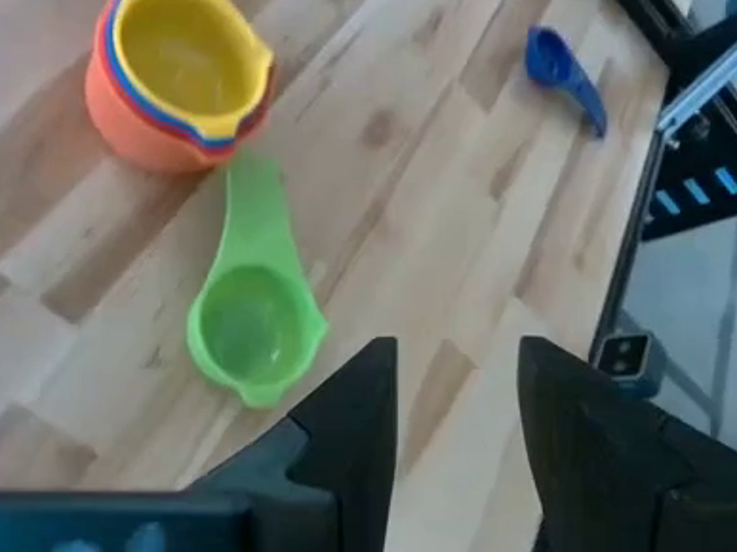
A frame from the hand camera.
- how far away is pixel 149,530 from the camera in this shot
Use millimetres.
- About 36 mm.
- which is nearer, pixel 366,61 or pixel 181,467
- Pixel 181,467.
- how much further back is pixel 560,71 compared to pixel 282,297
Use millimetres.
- About 200 mm.
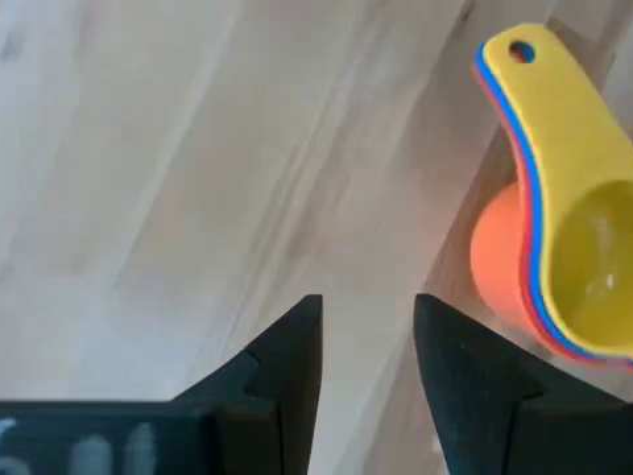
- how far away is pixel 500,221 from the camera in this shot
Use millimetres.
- About 186 mm.
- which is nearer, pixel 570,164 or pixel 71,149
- Pixel 570,164.
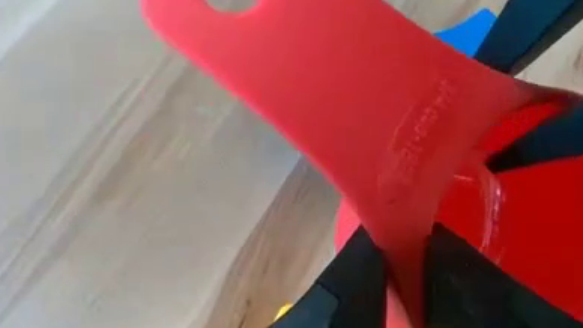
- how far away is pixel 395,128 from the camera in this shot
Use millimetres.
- About 88 mm.
